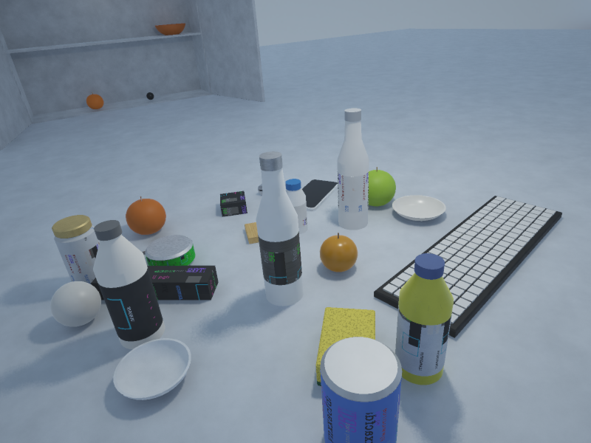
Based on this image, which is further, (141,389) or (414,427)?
(141,389)

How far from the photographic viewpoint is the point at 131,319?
52.7 centimetres

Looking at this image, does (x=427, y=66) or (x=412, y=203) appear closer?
(x=412, y=203)

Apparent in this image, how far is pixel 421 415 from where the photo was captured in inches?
17.10

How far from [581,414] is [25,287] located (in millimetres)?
832

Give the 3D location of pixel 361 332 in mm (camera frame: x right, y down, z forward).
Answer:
(83, 140, 502)

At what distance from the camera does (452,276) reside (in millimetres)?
619

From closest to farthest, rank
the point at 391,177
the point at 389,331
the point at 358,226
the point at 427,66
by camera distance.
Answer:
the point at 389,331 → the point at 358,226 → the point at 391,177 → the point at 427,66

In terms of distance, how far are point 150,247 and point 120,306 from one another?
0.725 ft

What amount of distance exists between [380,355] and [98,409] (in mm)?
340

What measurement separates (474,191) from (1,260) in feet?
3.321

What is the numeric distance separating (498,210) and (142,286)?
26.35 inches

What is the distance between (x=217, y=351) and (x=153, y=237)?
378mm

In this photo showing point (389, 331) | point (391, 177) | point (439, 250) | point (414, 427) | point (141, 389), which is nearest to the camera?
point (414, 427)

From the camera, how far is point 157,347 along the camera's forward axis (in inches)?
20.95

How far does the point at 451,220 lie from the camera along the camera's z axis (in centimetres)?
80.6

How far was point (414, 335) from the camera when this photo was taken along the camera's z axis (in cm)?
43.8

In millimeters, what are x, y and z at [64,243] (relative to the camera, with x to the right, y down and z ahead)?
(-361, 34, 623)

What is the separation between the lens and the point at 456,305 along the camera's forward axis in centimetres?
56.3

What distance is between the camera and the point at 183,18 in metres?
2.200

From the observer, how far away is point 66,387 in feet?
1.643

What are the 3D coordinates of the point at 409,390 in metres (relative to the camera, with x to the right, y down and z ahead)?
(0.132, 0.197, 0.462)

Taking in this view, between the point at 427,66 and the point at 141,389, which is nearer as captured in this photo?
the point at 141,389
